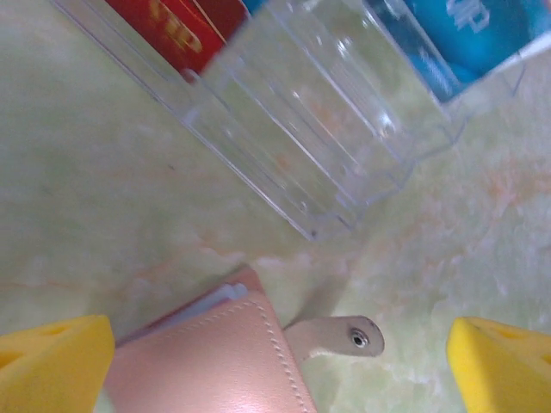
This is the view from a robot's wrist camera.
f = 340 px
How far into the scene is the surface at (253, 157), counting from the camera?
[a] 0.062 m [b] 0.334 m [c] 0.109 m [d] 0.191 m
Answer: [d]
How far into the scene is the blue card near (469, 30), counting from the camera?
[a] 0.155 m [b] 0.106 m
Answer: [a]
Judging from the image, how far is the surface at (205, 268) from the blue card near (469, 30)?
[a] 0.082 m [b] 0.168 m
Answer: [b]
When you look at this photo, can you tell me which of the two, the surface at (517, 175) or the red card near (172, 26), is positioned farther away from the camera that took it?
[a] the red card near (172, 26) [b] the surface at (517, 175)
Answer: [b]
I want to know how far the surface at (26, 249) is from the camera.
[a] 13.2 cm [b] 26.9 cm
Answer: [a]
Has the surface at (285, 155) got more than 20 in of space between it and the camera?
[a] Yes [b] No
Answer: [b]
